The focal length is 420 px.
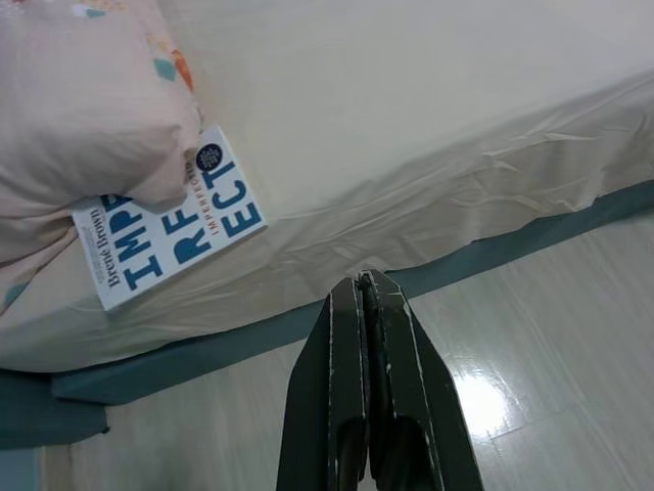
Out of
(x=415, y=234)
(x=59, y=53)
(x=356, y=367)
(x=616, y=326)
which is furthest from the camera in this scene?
(x=616, y=326)

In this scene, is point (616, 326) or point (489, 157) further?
point (616, 326)

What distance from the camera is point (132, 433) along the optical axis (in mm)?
818

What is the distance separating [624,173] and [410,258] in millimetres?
357

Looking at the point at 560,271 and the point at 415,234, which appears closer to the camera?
the point at 415,234

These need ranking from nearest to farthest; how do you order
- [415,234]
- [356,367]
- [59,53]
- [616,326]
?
[356,367] → [59,53] → [415,234] → [616,326]

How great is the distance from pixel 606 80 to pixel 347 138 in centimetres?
31.8

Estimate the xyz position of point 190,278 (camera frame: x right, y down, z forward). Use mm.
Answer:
(-162, 38, 494)

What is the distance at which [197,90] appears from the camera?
548 mm

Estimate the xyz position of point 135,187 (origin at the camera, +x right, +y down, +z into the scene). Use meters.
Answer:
(-0.206, -0.063, 0.448)

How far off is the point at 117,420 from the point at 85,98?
0.67m

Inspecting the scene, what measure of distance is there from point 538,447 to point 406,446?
31.40 inches

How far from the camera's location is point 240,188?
476 millimetres

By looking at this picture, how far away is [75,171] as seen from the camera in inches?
16.75

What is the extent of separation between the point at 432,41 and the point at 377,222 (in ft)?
0.83

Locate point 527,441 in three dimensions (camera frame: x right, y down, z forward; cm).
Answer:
(34.3, 33.5, 71.9)

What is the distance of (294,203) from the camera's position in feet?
1.55

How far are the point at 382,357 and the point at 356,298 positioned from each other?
0.02 metres

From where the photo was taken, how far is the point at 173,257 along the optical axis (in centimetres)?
46.2

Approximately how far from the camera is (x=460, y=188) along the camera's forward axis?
522 millimetres

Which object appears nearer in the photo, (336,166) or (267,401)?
(336,166)

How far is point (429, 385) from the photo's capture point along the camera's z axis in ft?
0.23

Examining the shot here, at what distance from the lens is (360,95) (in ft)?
1.69
